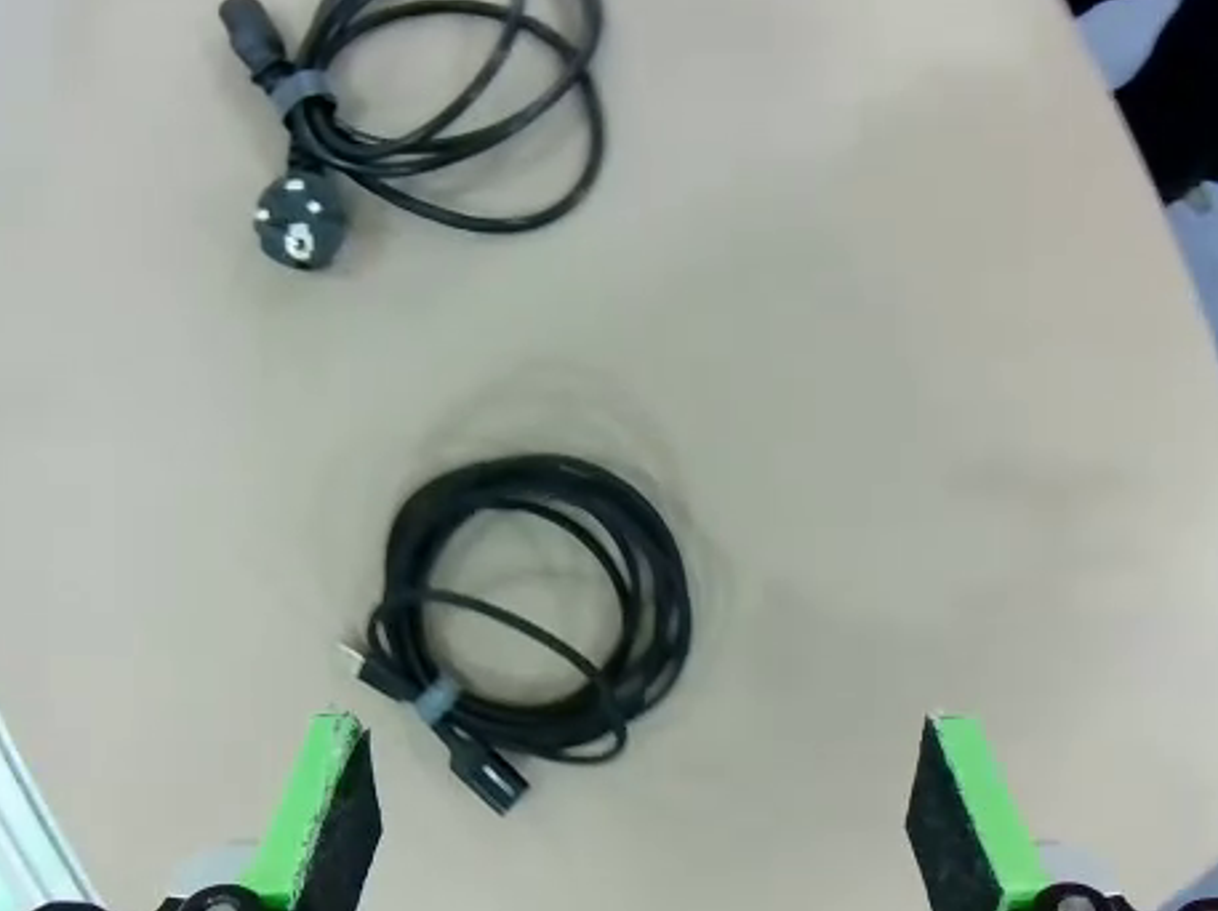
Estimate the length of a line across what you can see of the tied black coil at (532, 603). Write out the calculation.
Real size: about 12.0 cm
Edges: (384, 580), (689, 629)
Apparent size = sqrt((689 - 384)^2 + (629 - 580)^2) = 309 px
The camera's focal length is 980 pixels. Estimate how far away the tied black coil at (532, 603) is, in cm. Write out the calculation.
Depth = focal length * real size / apparent size = 980 * 12.0 / 309 = 38.1 cm
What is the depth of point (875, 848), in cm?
41.7
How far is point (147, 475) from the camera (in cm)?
37.9
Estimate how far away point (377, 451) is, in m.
0.387
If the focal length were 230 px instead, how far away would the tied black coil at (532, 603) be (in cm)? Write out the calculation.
Depth = focal length * real size / apparent size = 230 * 12.0 / 309 = 8.9 cm
